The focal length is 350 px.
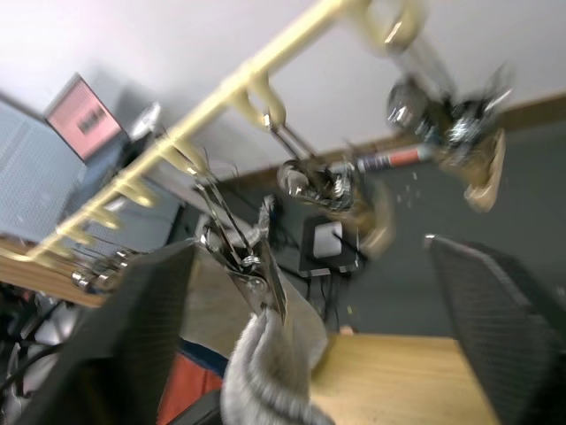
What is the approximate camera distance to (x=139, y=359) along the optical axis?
6.9 centimetres

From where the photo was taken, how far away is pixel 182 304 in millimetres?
90

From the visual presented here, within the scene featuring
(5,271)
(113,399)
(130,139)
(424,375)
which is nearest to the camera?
(113,399)

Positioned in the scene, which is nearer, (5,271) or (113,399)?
(113,399)

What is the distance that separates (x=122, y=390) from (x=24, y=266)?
18.96 inches

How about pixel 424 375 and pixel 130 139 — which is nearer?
pixel 424 375

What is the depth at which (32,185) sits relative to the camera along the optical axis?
1.371 m

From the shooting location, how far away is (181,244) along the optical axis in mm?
99

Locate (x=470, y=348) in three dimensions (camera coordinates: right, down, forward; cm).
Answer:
(4.6, 3.4, 8.2)

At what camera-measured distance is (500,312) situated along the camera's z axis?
0.072 meters

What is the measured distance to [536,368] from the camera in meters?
0.062

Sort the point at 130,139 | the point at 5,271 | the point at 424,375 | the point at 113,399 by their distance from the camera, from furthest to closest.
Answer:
the point at 130,139, the point at 5,271, the point at 424,375, the point at 113,399

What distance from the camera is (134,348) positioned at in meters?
0.068

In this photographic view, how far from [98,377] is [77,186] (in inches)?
57.21

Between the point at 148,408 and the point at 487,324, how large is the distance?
7.6 cm

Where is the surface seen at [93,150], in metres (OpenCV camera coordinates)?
(-0.713, -0.220, 1.292)

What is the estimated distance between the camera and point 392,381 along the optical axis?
0.970 feet

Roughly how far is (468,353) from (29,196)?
1.659m

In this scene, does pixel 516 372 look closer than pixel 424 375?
Yes

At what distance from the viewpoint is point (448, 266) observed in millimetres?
95

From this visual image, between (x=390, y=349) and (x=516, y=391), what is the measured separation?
0.263 metres

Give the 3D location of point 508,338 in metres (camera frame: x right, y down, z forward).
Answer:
(0.046, 0.026, 0.069)

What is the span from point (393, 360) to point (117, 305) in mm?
290
